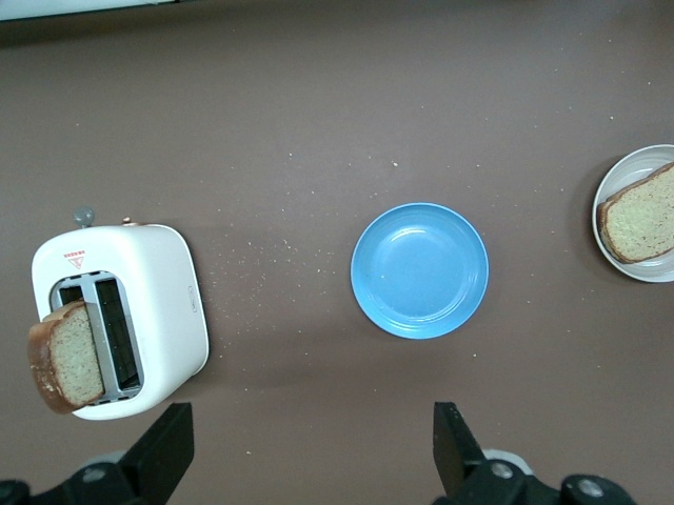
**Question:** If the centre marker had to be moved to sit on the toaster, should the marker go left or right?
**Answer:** left

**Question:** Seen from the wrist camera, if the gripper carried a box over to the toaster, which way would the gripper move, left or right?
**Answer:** left

